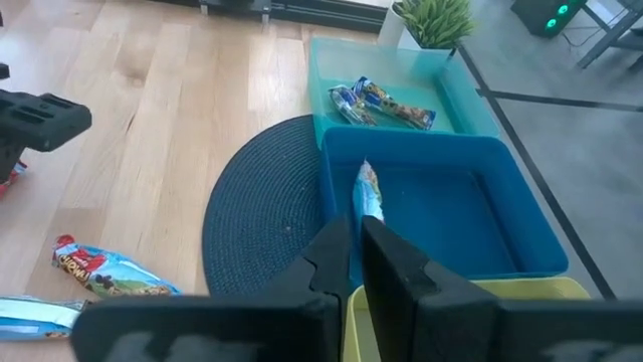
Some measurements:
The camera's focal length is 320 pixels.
[INFO] lateral gap from the gripper to the blue plastic tray at pixel (x=460, y=207): 18.7 centimetres to the right
[INFO] end effector approach distance the blue plastic tray at pixel (x=460, y=207): 31.8 centimetres
